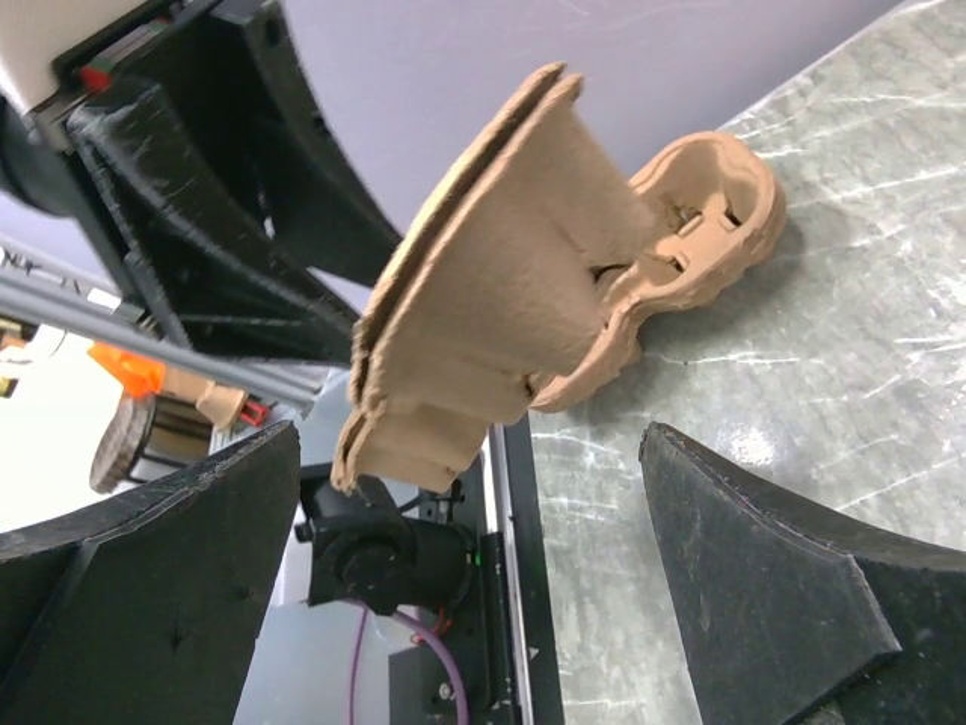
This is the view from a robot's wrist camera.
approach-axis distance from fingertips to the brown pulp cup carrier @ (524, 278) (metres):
0.021
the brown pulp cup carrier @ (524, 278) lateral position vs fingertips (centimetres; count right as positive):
1.2
